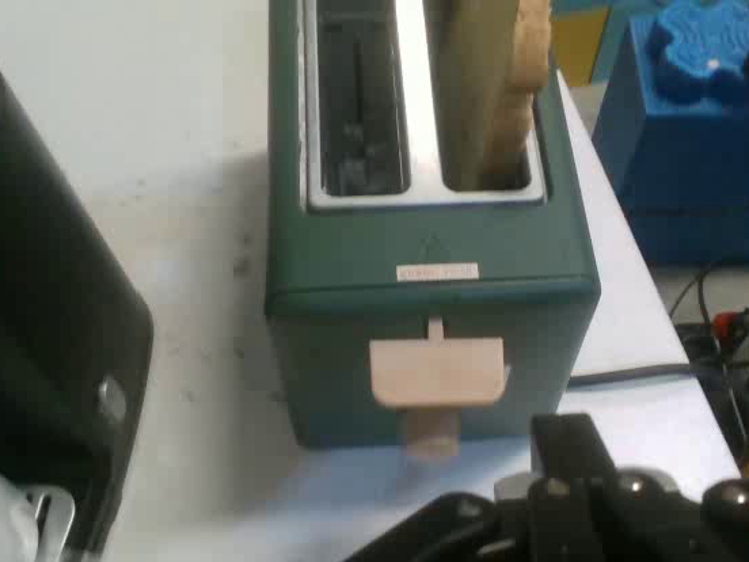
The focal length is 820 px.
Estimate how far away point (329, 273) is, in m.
0.305
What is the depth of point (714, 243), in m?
1.162
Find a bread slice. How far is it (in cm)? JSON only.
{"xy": [498, 68], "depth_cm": 32.6}
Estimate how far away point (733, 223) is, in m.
1.116
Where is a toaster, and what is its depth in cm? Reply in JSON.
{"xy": [432, 272], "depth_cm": 30.7}
